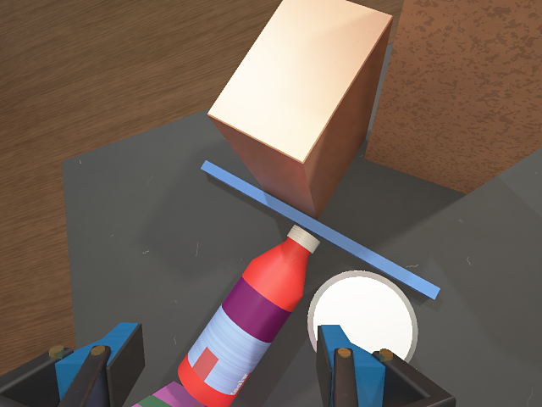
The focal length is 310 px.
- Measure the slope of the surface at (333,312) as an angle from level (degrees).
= 0
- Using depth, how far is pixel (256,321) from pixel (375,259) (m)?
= 0.126
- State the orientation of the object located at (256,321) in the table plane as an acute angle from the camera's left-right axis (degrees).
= 54
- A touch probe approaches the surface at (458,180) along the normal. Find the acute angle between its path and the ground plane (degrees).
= 0
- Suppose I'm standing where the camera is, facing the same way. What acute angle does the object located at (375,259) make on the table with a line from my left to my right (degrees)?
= 31
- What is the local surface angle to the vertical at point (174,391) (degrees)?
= 0
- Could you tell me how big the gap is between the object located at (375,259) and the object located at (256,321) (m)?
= 0.005
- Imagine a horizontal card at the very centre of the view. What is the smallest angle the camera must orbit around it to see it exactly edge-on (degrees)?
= 72
